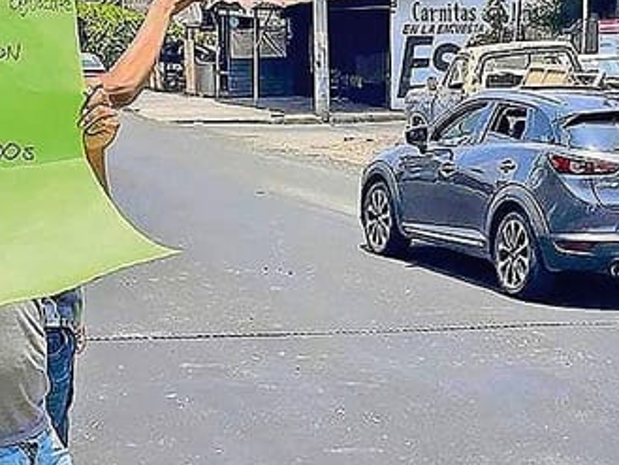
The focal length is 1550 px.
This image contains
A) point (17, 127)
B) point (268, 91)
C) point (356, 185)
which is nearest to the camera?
point (17, 127)

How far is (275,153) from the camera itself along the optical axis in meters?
26.7

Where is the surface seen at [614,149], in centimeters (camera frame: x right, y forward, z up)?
(224, 1129, 61)

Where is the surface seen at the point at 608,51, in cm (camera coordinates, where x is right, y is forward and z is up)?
(613, 3145, 370)

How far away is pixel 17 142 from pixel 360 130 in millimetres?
29027

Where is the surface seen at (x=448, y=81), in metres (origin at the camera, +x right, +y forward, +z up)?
(2.18, 24.21, 2.36)

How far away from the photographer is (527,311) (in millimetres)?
11158

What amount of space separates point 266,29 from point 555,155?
33.8m

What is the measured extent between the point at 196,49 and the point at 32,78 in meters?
44.0

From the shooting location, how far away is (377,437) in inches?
301

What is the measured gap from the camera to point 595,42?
1267 inches

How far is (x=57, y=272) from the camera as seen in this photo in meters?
3.06

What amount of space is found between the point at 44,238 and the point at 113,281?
9.75 m

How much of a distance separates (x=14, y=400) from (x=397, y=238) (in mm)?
10392

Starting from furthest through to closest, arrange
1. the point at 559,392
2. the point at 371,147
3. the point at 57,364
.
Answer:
the point at 371,147 > the point at 559,392 > the point at 57,364

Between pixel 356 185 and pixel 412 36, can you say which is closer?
pixel 356 185

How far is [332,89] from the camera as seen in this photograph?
44288mm

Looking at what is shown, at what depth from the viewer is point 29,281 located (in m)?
3.02

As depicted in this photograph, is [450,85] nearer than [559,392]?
No

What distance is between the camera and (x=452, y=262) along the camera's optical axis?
44.8 feet

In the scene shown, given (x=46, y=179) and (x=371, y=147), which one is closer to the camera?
(x=46, y=179)

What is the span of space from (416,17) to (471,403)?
28963 millimetres

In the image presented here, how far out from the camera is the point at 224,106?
136 ft
